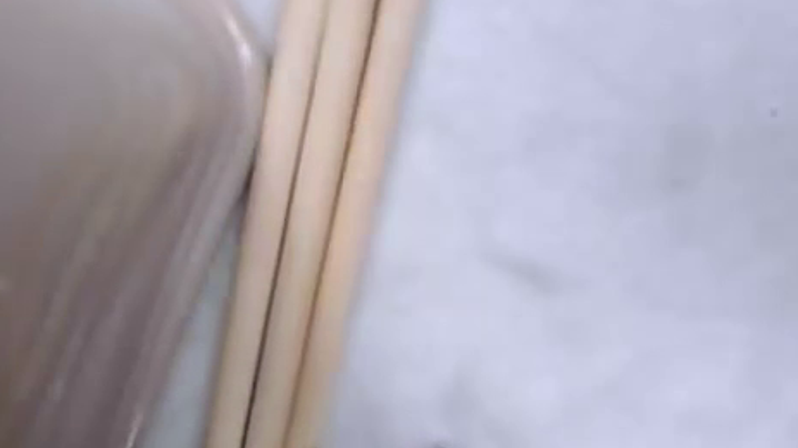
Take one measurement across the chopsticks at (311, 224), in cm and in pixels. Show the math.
Actual size ≈ 1.8 cm
Opposite edges: (247, 210), (368, 237)
Size in the image = √((368 − 247)² + (237 − 210)²) = 124 px
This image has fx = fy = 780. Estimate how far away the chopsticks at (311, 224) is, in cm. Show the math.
Distance from the camera = focal length × actual size / size in the image = 780 × 1.8 / 124 = 11.3 cm
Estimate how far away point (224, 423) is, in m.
0.126
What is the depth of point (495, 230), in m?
0.111
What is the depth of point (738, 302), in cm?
11.1
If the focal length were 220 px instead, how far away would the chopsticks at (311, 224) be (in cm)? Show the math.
Distance from the camera = focal length × actual size / size in the image = 220 × 1.8 / 124 = 3.2 cm
